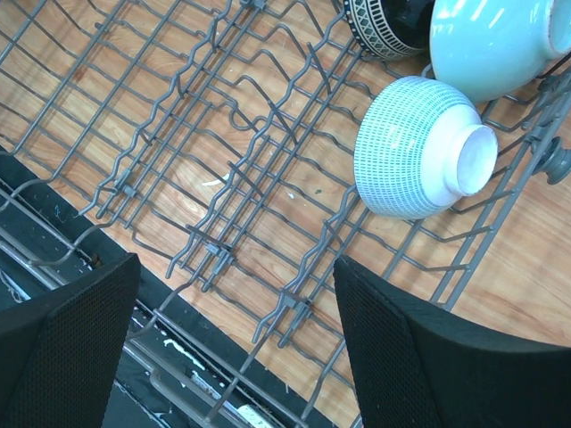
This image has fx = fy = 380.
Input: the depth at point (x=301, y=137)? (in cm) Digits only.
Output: 36.3
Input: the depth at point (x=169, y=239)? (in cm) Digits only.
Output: 36.3
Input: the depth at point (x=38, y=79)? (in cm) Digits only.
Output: 40.6
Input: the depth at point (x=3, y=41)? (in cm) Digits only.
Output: 42.1
